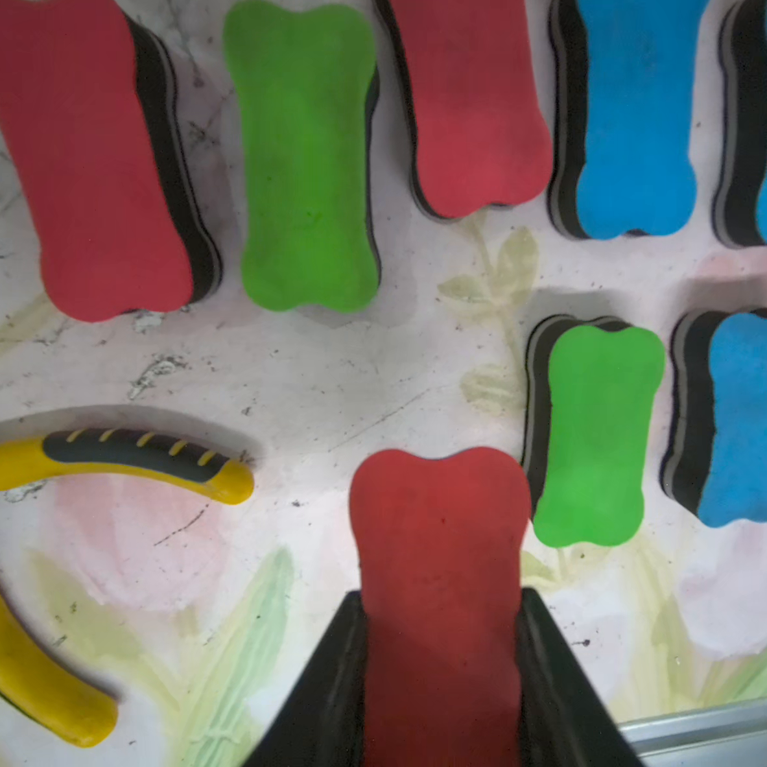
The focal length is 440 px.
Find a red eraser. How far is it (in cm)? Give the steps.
Pixel: (441, 514)
Edge pixels: (364, 607), (519, 607)
Size in pixels = 519 − 364 = 155 px
Physical size ≈ 3.2 cm
Depth = focal length × physical size / size in pixels = 440 × 3.2 / 155 = 9.1 cm
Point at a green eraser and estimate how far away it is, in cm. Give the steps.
Pixel: (303, 71)
Edge pixels: (243, 156), (368, 154)
Size in pixels = √((368 − 243)² + (156 − 154)²) = 125 px
Physical size ≈ 3.1 cm
Depth = focal length × physical size / size in pixels = 440 × 3.1 / 125 = 10.9 cm
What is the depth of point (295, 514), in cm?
15.7
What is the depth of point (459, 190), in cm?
12.0
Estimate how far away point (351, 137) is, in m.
0.112
